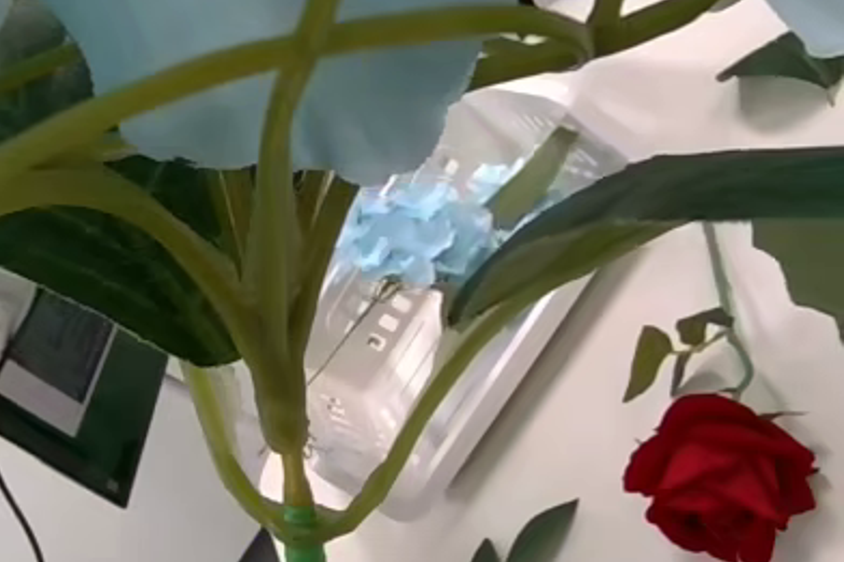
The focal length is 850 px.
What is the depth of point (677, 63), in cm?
74.1
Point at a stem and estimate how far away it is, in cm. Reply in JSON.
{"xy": [715, 257], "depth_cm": 58.8}
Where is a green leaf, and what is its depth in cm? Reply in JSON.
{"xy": [537, 543], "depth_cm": 60.4}
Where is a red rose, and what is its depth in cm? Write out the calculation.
Position in the image: (720, 476)
Edge pixels: (674, 543), (769, 420)
Span in pixels = sqrt((769 - 674)^2 + (543 - 420)^2) = 155 px
Actual span ≈ 8.3 cm
Depth = focal length * actual span / span in pixels = 850 * 8.3 / 155 = 45.5 cm
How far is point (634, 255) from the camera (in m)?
0.667
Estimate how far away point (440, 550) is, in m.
0.703
